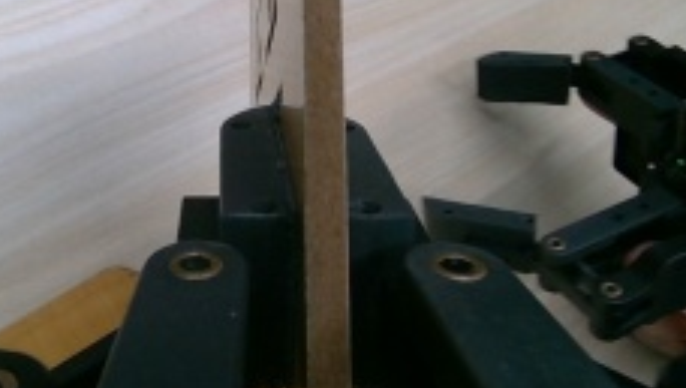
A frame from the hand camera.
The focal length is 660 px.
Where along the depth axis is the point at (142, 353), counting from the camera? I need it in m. 0.061 metres
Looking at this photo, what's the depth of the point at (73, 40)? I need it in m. 0.237 metres
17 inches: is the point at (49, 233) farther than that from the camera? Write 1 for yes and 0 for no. 0
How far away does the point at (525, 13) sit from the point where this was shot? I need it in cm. 37.9 centimetres
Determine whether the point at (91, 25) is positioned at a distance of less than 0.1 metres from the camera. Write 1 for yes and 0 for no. 0
